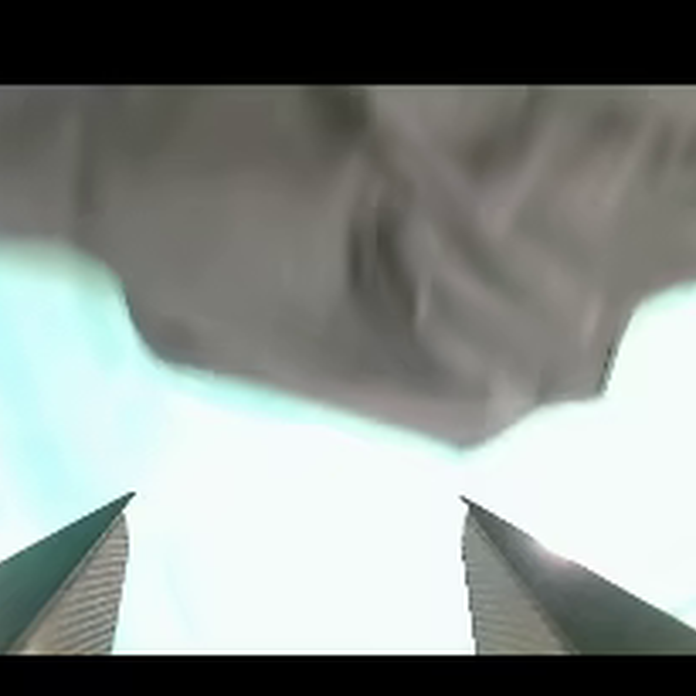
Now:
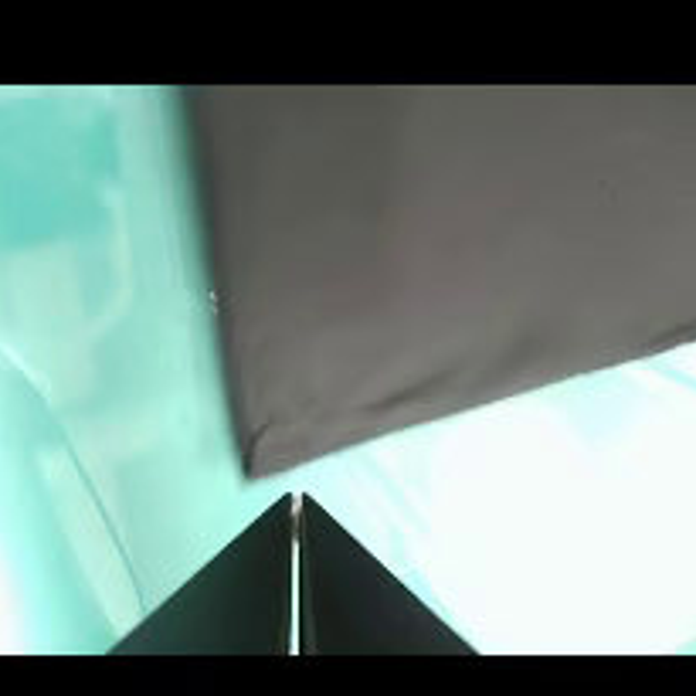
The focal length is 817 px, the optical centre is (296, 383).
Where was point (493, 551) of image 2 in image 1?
[253, 569]
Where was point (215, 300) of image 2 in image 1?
out of view
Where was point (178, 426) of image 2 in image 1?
out of view
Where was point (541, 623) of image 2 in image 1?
[343, 636]
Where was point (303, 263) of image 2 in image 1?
out of view
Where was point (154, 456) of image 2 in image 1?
out of view
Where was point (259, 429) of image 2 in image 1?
out of view
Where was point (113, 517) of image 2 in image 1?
out of view
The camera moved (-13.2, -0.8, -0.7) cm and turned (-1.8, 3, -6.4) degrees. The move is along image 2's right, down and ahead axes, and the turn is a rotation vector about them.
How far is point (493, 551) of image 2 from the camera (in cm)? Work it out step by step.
Match in image 1: (253, 569)
Lens distortion: small
With the camera's turn undone = (253, 569) rotated by (1.8, -3, 6.4) degrees = (191, 535)
Disparity in x = 191 − 493 = -302 px
Pixels from centre = 191 − 296 = -105 px
Depth = (focal length × move right − pixels from centre × move ahead) / disparity = (817 × (-13.2) − (-105) × (-0.7)) / (-302) = (-10784.4 − 73.5) / (-302) = -10857.9 / (-302) = 36.0 cm
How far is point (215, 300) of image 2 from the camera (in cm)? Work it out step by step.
Match in image 1: out of view, so can't triangulate
Depth ≈ 24.5 cm
